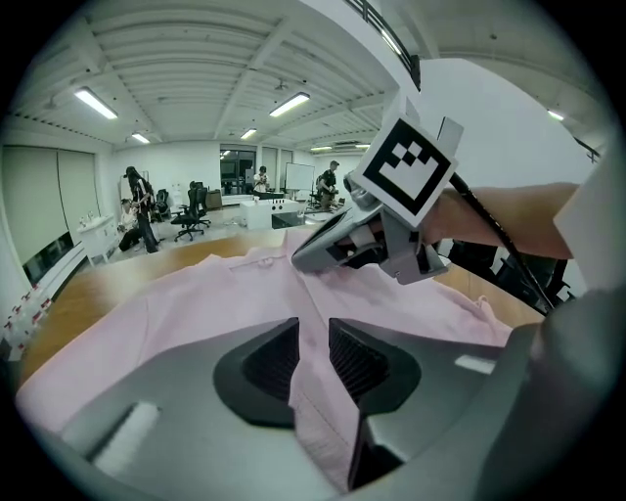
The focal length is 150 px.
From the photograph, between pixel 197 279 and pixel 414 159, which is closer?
pixel 414 159

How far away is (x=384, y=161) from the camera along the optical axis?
8.7cm

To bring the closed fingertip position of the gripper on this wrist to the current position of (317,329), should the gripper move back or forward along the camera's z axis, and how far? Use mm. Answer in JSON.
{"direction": "forward", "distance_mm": 60}

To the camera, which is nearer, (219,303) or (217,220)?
(219,303)

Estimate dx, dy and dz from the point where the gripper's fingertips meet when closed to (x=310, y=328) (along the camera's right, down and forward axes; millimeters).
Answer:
(-8, 46, 61)

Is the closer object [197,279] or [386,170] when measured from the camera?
[386,170]

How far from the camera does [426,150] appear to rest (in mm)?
77

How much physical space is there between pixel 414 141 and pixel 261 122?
206.02 inches

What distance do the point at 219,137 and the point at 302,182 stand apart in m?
3.598

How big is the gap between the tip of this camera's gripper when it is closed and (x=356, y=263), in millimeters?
99

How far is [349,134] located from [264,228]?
405.8 cm

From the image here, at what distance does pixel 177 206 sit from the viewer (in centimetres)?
389.6

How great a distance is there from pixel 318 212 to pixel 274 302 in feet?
5.523

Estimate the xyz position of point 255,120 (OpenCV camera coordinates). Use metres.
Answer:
(-1.578, -3.656, 3.321)

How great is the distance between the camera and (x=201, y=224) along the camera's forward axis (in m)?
3.517

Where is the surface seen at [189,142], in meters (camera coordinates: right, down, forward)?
(-4.280, -3.730, 3.642)

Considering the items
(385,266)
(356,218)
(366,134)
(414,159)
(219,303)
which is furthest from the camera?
(366,134)

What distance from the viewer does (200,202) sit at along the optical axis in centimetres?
292.7

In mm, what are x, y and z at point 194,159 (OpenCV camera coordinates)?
(-4188, -3204, 4009)

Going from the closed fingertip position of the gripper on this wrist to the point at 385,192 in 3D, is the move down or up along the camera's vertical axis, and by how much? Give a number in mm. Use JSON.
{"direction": "up", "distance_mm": 93}

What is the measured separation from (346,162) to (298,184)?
6.962ft

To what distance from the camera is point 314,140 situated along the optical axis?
5.000m

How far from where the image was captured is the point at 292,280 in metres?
0.250

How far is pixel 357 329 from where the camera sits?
81 millimetres

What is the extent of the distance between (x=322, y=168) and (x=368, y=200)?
20.867 ft

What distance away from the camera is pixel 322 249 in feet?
0.490

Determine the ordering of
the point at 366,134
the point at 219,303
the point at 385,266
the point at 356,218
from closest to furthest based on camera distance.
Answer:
the point at 356,218 < the point at 385,266 < the point at 219,303 < the point at 366,134
